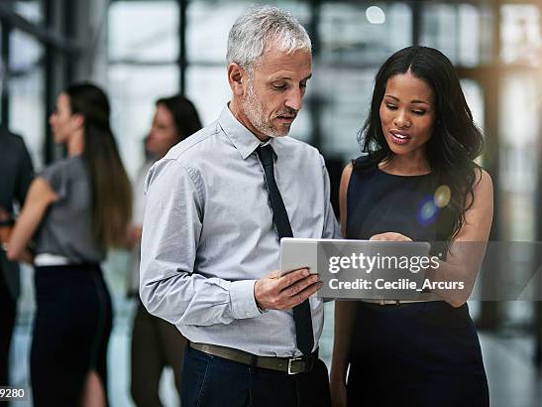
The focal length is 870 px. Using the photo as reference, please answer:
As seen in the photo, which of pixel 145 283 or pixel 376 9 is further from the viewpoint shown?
pixel 376 9

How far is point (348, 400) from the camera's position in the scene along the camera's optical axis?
2105mm

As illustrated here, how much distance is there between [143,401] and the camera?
11.3 ft

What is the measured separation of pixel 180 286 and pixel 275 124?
0.40 metres

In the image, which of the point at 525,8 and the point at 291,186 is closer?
the point at 291,186

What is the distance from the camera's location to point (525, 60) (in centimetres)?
462

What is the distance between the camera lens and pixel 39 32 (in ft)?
17.3

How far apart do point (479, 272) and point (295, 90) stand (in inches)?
24.1

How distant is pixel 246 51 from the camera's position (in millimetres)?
1835

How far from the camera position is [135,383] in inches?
137

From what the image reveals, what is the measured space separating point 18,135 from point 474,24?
2.58 m

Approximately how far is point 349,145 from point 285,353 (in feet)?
3.46

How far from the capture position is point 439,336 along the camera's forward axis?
199 cm

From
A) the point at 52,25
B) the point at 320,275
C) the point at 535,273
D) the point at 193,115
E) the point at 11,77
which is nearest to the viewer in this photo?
the point at 320,275

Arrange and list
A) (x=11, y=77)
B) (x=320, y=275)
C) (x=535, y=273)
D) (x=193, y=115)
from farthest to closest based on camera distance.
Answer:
(x=11, y=77), (x=193, y=115), (x=535, y=273), (x=320, y=275)

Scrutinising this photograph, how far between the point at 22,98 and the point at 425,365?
359cm

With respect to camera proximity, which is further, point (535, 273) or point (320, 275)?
point (535, 273)

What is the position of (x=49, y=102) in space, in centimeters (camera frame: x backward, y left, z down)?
(-576, 148, -67)

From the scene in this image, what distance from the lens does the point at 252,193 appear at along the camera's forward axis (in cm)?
190

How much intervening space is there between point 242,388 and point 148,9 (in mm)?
4653

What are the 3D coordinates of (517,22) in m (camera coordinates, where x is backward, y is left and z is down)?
(-4.18, -1.19, -0.87)

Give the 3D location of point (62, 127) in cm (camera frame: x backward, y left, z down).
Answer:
(-330, 79, -29)

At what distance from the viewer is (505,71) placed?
16.8 ft
